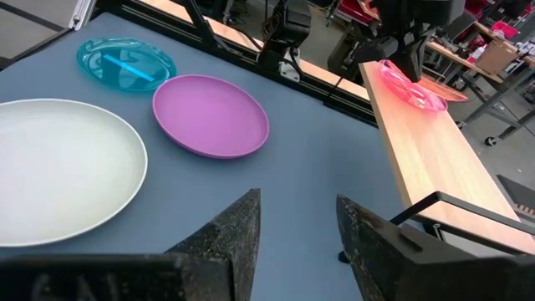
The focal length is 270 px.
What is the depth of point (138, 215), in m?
0.312
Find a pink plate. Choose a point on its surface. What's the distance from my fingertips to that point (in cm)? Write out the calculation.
Where the fingertips would meet: at (295, 199), depth ≈ 10.9 cm
Pink plate: at (211, 116), depth ≈ 46.3 cm
Ahead = object depth − fingertip depth = 46.3 − 10.9 = 35.4 cm
Right of the fingertips ≈ -10.8 cm
Down from the fingertips ≈ -8.1 cm
Distance = √(ahead² + right² + down²) = √(35.4² + (-10.8)² + (-8.1)²) = 37.9 cm
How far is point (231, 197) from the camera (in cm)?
37.9
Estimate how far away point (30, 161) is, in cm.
29.7
